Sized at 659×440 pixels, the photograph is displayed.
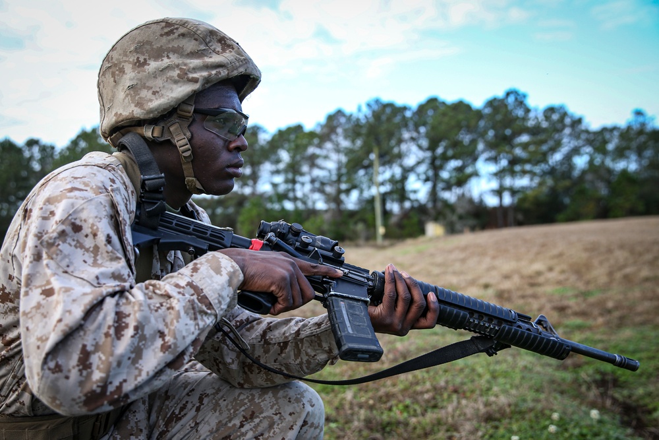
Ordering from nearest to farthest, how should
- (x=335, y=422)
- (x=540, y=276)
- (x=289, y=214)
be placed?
1. (x=335, y=422)
2. (x=540, y=276)
3. (x=289, y=214)

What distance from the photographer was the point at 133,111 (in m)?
2.33

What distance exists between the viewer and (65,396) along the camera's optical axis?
1526 mm

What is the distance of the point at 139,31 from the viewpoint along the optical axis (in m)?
2.43

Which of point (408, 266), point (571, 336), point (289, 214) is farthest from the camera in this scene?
point (289, 214)

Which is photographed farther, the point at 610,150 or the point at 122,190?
the point at 610,150

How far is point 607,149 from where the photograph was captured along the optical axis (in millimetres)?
51750

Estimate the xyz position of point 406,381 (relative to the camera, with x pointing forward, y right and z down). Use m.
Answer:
(4.88, 0.82, 1.72)

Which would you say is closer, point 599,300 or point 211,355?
point 211,355

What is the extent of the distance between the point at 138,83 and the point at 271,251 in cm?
110

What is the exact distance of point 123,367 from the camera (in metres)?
1.60

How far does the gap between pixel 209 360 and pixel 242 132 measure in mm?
1380

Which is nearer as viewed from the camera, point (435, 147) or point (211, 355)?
point (211, 355)

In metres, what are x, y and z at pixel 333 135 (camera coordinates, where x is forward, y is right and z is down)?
(42.12, 0.39, -7.74)

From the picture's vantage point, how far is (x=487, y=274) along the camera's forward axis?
1222 cm

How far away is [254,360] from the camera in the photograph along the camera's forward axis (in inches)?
98.7

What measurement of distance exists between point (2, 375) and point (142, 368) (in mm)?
805

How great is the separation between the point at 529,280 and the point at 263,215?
25881mm

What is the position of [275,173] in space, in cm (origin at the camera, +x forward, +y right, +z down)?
(4050, -474, -407)

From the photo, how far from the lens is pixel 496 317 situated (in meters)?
2.91

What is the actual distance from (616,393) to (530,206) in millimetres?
39428

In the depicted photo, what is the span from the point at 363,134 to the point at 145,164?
40.0m

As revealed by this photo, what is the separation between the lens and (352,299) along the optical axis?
8.59 ft
